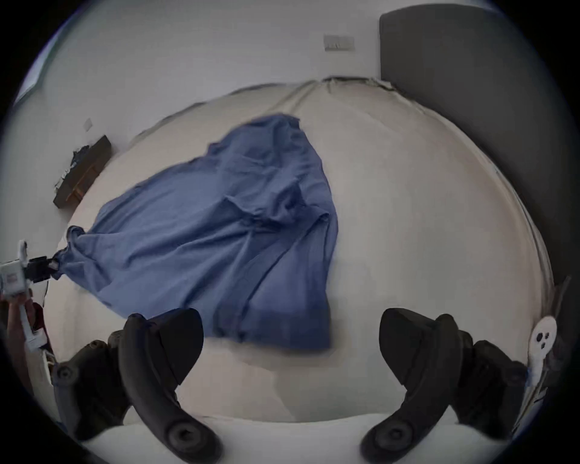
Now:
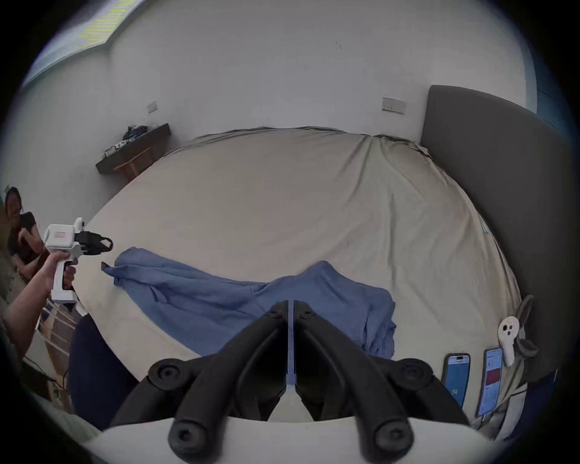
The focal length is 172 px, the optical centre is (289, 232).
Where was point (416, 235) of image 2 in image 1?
[383, 185]
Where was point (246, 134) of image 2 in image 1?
[176, 118]
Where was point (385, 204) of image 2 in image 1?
[320, 144]
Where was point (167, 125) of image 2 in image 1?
[105, 137]
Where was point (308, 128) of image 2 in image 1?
[242, 91]
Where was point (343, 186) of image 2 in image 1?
hidden
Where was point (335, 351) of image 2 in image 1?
on the gripper
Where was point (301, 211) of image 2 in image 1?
[181, 192]
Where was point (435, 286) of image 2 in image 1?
[432, 293]
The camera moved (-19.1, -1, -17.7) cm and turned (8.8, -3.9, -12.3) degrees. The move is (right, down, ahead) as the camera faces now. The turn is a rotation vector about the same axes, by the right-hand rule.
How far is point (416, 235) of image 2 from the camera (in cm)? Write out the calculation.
Match in image 1: (383, 185)
Lens distortion: too large to triangulate
Depth ~ 38.4 cm
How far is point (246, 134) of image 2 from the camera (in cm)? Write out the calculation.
Match in image 1: (176, 118)
Lens distortion: too large to triangulate
Depth ~ 112.4 cm
